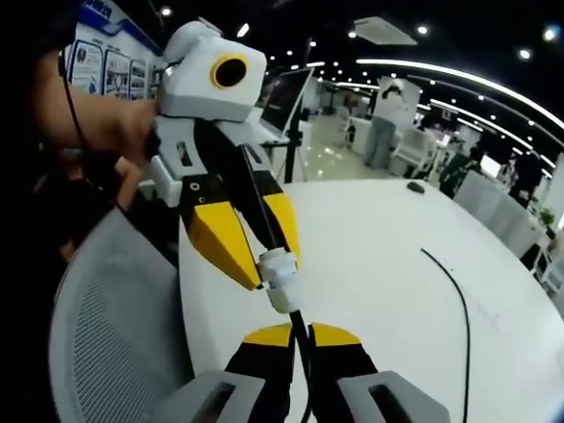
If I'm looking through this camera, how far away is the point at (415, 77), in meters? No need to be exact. 3.80 meters
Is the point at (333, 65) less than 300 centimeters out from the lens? no
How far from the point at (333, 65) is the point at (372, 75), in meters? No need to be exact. 1.13 meters
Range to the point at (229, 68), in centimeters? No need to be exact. 12 centimeters
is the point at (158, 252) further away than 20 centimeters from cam yes
